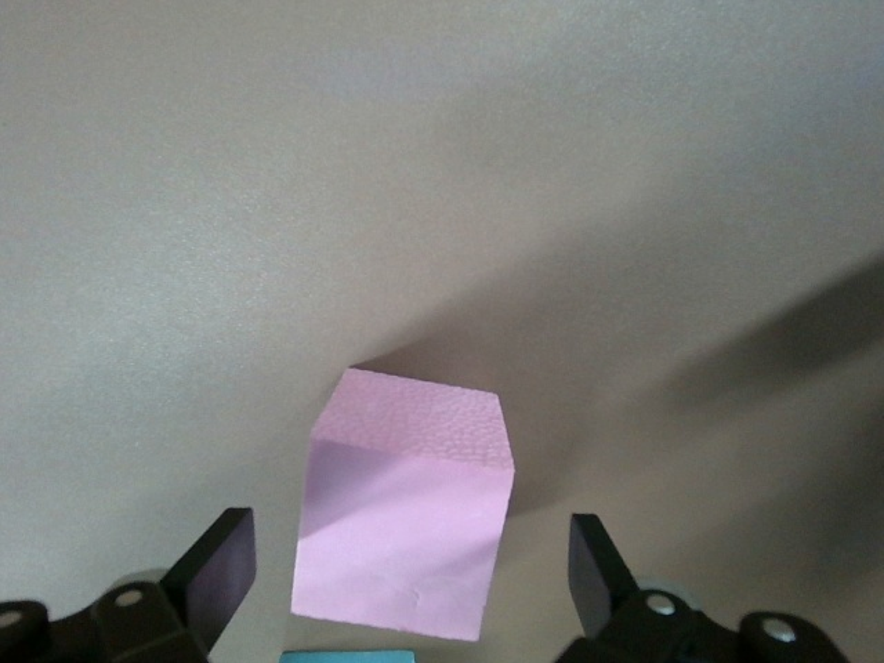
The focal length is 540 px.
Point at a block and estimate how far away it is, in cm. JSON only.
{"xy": [409, 463], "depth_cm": 14.8}
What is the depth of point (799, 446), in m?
0.209
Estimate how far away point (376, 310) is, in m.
0.197
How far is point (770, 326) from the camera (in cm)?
19.7
